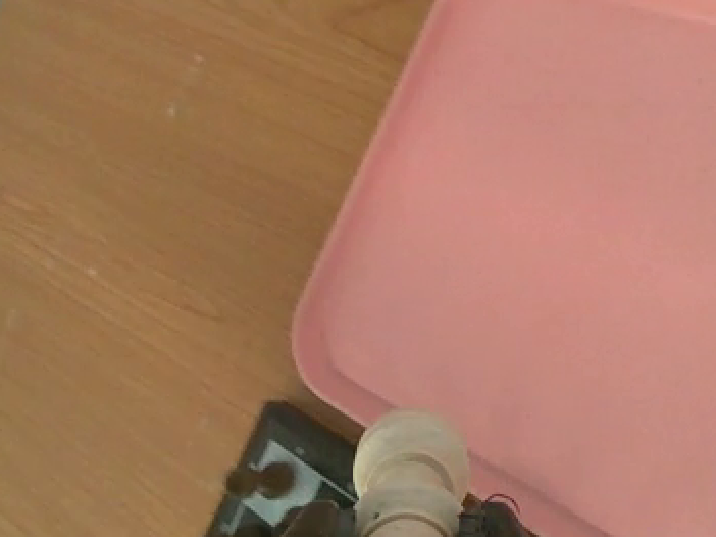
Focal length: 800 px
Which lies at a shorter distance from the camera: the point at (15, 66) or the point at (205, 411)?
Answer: point at (205, 411)
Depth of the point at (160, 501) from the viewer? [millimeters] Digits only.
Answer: 422
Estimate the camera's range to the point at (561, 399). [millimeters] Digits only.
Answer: 317
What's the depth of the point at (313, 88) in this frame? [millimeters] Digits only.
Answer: 419
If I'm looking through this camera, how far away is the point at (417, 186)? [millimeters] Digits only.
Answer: 371
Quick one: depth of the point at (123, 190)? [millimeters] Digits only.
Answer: 481
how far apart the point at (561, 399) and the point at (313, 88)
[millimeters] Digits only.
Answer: 207
